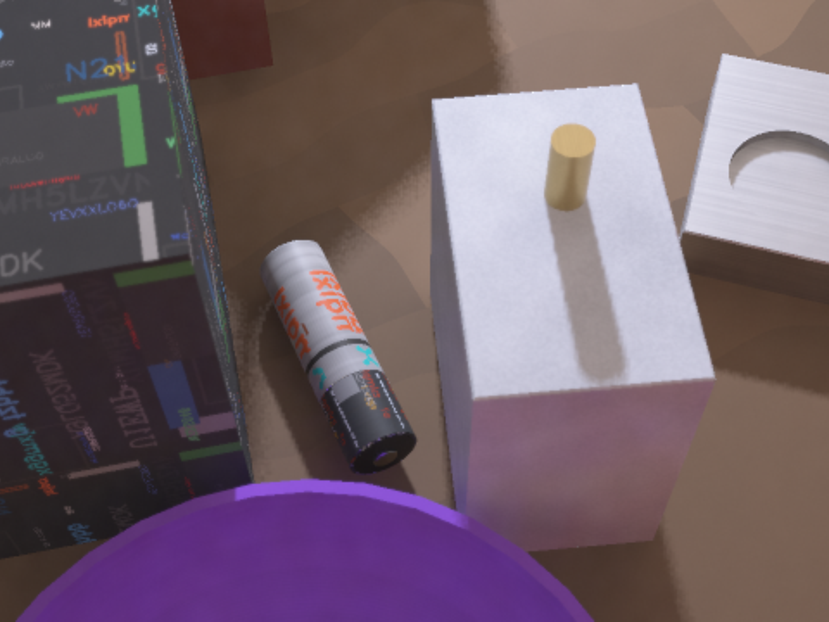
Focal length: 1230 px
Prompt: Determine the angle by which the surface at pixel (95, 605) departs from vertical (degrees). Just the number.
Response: 27

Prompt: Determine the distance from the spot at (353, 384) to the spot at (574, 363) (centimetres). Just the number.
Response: 8.2

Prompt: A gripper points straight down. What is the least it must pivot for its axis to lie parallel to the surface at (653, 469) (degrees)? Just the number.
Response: 0

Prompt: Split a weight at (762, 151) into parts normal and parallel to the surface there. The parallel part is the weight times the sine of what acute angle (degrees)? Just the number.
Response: 1

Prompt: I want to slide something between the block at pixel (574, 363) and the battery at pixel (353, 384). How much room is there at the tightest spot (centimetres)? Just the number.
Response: 0.8

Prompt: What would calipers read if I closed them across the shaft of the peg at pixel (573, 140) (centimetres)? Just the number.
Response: 0.9

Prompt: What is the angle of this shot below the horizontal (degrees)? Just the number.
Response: 57

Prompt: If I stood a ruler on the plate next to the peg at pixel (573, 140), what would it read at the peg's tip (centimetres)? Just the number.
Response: 1.7

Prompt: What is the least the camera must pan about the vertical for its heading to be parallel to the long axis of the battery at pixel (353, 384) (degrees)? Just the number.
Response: 24

